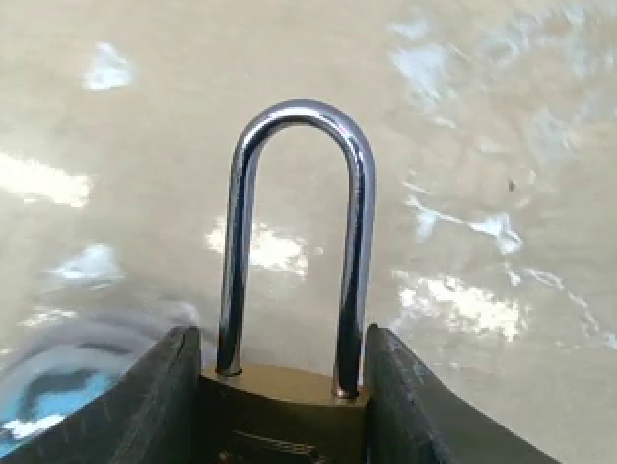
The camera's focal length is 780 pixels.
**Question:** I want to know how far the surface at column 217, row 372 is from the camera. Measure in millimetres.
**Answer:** About 137 mm.

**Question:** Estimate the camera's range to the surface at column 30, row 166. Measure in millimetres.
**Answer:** It's roughly 274 mm from the lens.

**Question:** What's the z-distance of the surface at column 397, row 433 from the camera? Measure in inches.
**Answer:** 4.0 in, roughly.

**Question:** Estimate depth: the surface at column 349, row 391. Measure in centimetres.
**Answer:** It's 13.3 cm away.

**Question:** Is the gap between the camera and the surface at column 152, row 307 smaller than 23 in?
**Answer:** yes

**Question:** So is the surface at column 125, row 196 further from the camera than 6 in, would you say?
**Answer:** yes

